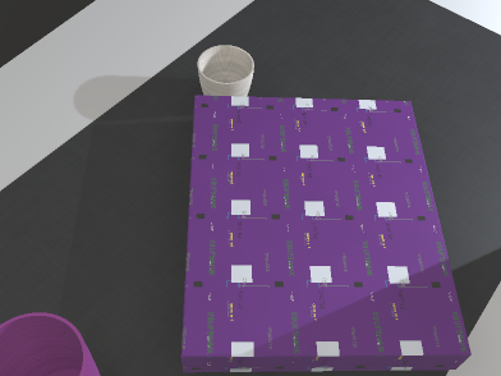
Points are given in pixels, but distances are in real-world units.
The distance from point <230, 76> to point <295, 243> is 19.8cm.
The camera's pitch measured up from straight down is 36 degrees.
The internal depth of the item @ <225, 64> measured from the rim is 3.5cm.
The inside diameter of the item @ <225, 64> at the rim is 4.6cm.
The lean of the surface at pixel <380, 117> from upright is 90 degrees.
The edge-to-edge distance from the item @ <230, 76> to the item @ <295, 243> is 0.7cm.
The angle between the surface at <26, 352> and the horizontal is 89 degrees.
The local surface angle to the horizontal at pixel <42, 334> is 89 degrees.
